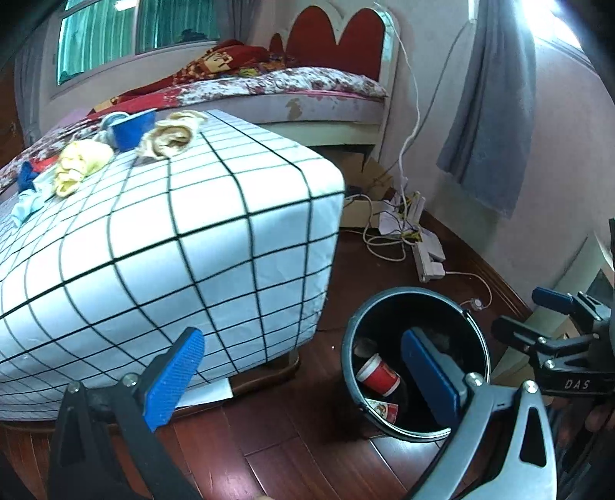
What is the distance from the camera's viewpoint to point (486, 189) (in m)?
0.458

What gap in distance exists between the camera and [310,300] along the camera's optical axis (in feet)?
0.802

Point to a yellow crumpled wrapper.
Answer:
(79, 165)

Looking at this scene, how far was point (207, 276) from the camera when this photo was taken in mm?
153

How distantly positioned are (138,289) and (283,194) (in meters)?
0.115

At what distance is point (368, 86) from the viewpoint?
0.694 metres

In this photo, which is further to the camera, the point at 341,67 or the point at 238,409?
the point at 341,67

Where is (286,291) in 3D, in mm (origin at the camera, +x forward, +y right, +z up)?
(214, -13, -27)

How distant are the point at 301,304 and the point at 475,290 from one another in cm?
74.8

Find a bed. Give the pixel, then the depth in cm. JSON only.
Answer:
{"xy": [269, 89], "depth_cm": 57.3}

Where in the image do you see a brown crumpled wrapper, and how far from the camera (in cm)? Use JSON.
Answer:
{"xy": [171, 137], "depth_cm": 19.1}

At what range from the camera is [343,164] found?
0.947 m

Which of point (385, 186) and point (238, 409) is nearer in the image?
point (238, 409)

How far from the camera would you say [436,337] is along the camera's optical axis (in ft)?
1.196

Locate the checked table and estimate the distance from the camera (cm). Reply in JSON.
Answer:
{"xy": [173, 231], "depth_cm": 12.5}

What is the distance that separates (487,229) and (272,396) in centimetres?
84.5

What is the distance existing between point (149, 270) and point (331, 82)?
0.866 m

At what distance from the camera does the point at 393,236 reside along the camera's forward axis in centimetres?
81.3

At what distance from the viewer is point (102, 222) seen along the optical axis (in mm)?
116

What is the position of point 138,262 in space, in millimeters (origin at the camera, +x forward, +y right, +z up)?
(118, -97, 0)

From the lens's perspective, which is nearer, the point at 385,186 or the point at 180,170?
the point at 180,170

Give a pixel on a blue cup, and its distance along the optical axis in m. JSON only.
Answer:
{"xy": [133, 129], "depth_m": 0.233}
